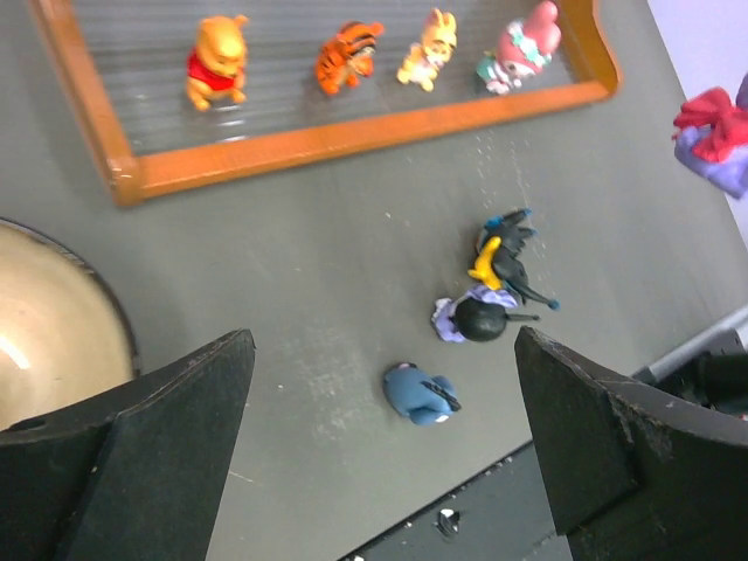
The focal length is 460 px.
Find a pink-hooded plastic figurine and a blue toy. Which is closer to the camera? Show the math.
Pink-hooded plastic figurine: at (528, 41), depth ≈ 34.5 cm
Blue toy: at (422, 397), depth ≈ 27.1 cm
Comparison: 27.1 < 34.5
Closer: blue toy
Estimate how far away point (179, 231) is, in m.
0.255
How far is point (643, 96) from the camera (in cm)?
57.1
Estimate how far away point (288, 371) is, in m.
0.267
